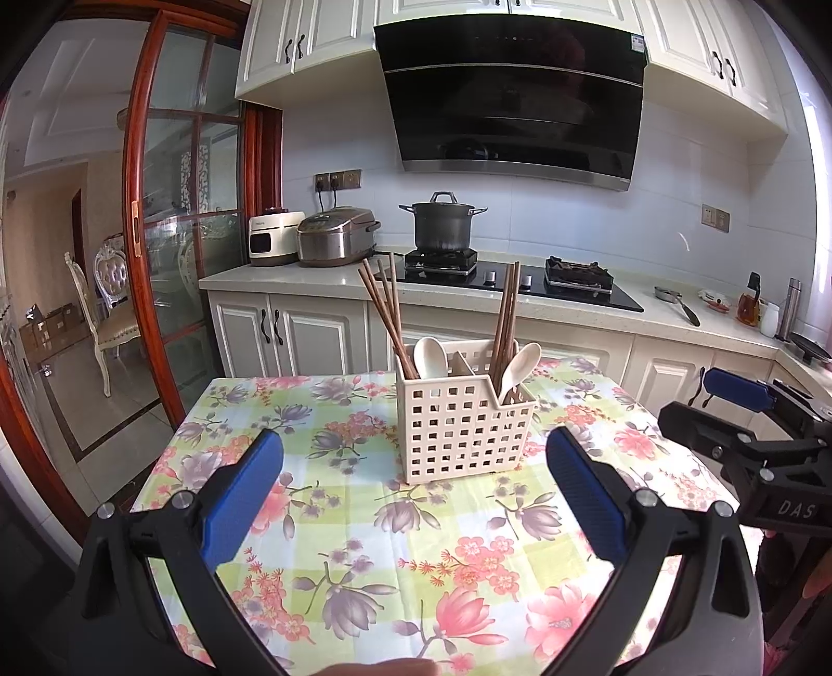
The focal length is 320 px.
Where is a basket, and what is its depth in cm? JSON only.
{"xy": [455, 430], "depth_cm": 32.4}
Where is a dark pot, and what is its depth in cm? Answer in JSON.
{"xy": [443, 224], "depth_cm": 96.2}
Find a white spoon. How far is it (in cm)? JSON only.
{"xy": [524, 362], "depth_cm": 35.9}
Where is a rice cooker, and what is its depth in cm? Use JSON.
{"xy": [273, 233], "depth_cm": 116.8}
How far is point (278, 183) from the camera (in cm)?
144.9
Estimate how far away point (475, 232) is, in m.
1.281
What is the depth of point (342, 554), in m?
0.262
